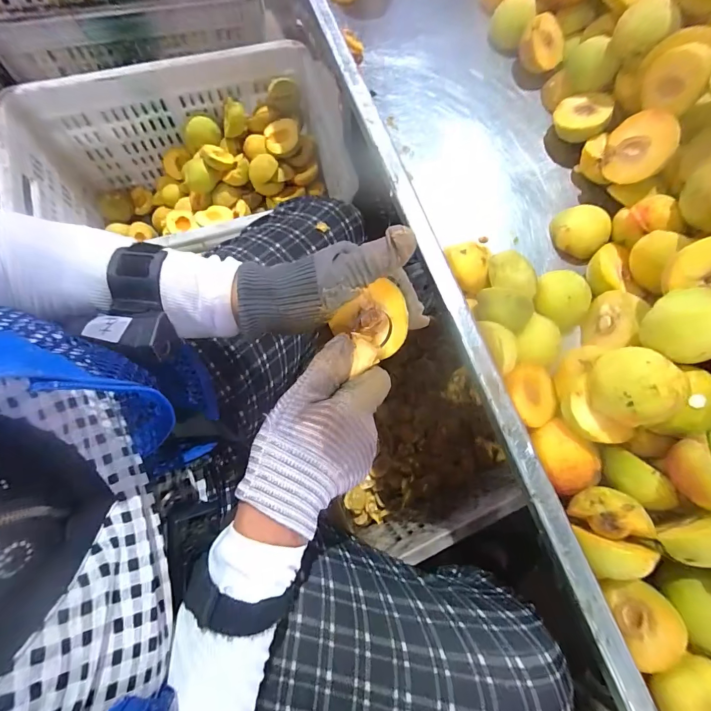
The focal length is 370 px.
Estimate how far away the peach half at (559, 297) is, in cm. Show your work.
Opposite edges: (562, 269), (562, 332)
Physical span ≈ 6.7 cm
Span in the image = 332 − 269 = 63 px
Distance from the camera = focal length × physical span ÷ span in the image = 370 × 6.7 ÷ 63 = 39.3 cm
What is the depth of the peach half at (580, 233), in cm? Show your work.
Opposite edges: (549, 231), (611, 231)
Physical span ≈ 7.2 cm
Span in the image = 611 − 549 = 62 px
Distance from the camera = focal length × physical span ÷ span in the image = 370 × 7.2 ÷ 62 = 43.0 cm
